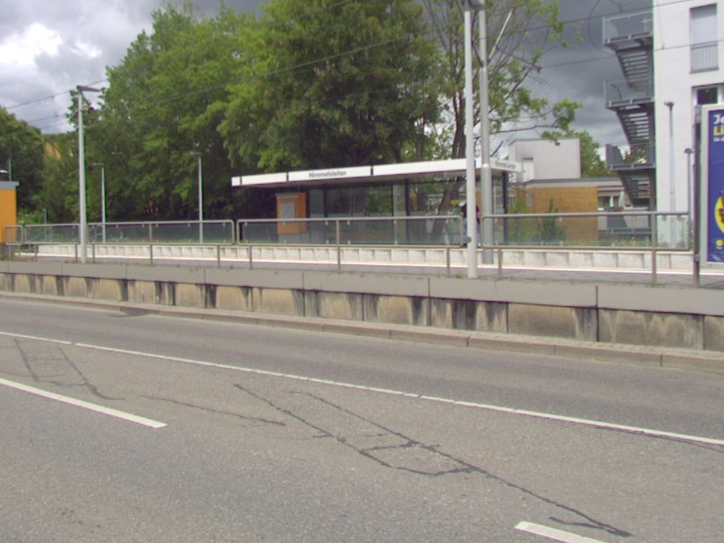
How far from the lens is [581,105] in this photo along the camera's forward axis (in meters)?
42.4

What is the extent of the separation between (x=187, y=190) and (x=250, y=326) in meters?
31.6

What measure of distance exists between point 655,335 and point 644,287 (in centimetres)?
58

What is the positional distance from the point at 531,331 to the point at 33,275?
40.4 ft

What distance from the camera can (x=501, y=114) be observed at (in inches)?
1600

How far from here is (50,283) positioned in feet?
54.2

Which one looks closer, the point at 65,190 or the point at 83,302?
the point at 83,302

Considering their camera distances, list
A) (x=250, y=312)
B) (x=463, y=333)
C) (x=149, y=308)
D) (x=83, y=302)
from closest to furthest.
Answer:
(x=463, y=333)
(x=250, y=312)
(x=149, y=308)
(x=83, y=302)

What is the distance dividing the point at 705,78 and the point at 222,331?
974 inches

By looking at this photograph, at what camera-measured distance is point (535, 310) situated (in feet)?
32.7

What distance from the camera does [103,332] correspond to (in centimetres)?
1091

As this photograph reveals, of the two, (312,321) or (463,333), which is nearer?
(463,333)

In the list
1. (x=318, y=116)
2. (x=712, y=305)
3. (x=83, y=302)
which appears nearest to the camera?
(x=712, y=305)

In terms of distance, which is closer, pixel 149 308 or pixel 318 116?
pixel 149 308

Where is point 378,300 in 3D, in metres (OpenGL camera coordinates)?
(0.24, -0.42, -11.35)

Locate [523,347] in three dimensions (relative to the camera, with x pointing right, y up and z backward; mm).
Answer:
(2047, -934, -9534)

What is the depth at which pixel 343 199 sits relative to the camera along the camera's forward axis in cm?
4120

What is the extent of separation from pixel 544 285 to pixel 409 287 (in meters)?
2.05

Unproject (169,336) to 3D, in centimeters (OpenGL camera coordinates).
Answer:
(-285, -93, -1051)

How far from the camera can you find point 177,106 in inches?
1598

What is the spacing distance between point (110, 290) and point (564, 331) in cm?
969

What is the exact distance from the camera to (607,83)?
119ft

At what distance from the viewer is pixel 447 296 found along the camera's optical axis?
422 inches
